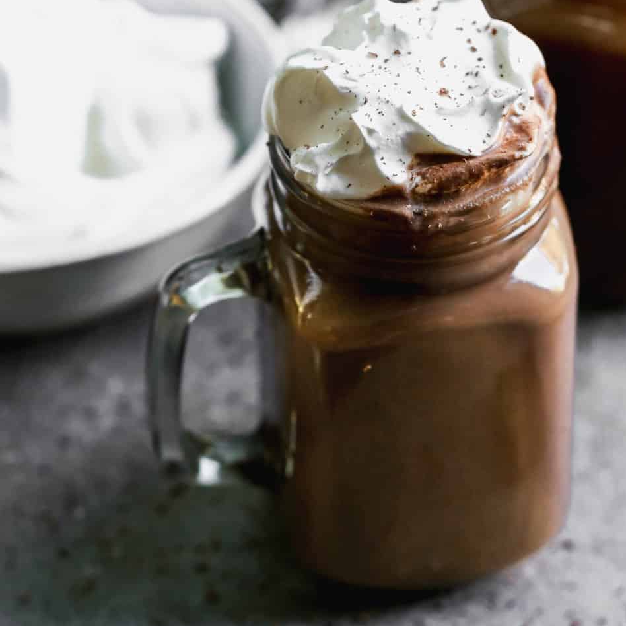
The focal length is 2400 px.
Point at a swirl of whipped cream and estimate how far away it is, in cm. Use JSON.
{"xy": [398, 90], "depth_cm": 56.9}
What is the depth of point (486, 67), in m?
0.58
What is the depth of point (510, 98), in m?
0.57
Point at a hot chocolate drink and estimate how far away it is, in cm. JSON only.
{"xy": [417, 293], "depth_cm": 57.5}
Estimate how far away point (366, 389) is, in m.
0.59
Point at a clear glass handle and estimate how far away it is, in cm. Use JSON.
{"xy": [168, 366], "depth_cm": 63.0}
